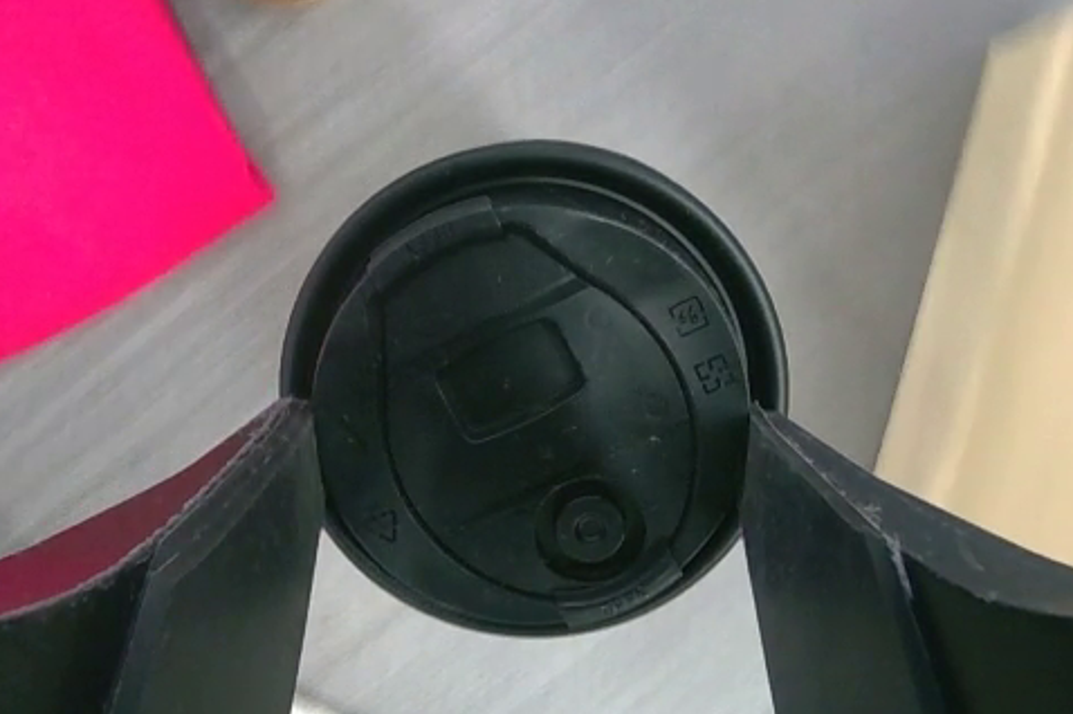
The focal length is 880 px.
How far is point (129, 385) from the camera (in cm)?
33.9
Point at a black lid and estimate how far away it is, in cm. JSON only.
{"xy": [533, 344], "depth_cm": 14.5}
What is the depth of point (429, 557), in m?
0.150
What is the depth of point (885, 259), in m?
0.351
